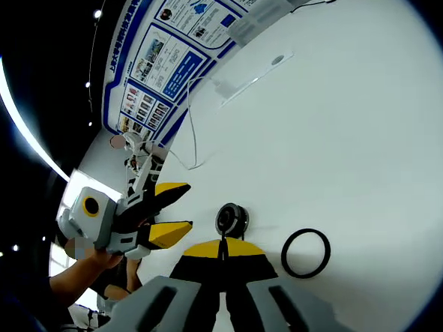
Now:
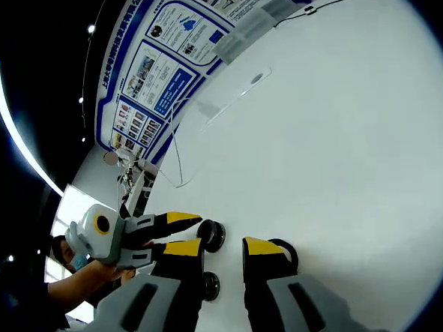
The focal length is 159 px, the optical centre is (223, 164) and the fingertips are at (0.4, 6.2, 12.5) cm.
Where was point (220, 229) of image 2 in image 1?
[244, 213]
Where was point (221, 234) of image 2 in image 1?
[245, 219]
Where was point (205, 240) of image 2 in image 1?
[226, 229]
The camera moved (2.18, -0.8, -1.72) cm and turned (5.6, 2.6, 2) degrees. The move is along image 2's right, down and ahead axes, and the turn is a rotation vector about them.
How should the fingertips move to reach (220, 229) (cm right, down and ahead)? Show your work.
Match in image 1: (244, 213)
Lens distortion: small
With the camera's turn undone = (244, 213) rotated by (-5.6, -2.6, -2) degrees = (239, 230)
Disparity in x = 239 - 220 = 19 px
Pixels from centre = 239 - 223 = 16 px
Depth = (focal length * move right - pixels from centre * move ahead) / disparity = (159 * 2.18 - 16 * (-1.72)) / 19 = (346.62 - (-27.52)) / 19 = 374.14 / 19 = 19.7 cm
Right of the camera: about -0.4 cm
Down from the camera: about 8.6 cm
From the fingertips = (right, down, depth) - fingertips = (-0.4, 8.6, 19.7) - (0.4, 6.2, 12.5) = (-0.8, 2.4, 7.2) cm
Is that point where the fingertips would close? no
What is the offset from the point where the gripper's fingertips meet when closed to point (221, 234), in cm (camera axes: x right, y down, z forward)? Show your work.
Match in image 1: (245, 219)
Lens distortion: small
With the camera's turn undone = (245, 219) rotated by (-5.6, -2.6, -2) degrees = (241, 236)
Disparity in x = 241 - 221 = 20 px
Pixels from centre = 241 - 223 = 18 px
Depth = (focal length * move right - pixels from centre * move ahead) / disparity = (159 * 2.18 - 18 * (-1.72)) / 20 = (346.62 - (-30.96)) / 20 = 377.58 / 20 = 18.9 cm
Right of the camera: about -0.2 cm
Down from the camera: about 8.9 cm
From the fingertips = (right, down, depth) - fingertips = (-0.2, 8.9, 18.9) - (0.4, 6.2, 12.5) = (-0.6, 2.7, 6.4) cm
Is that point where the fingertips would close? no
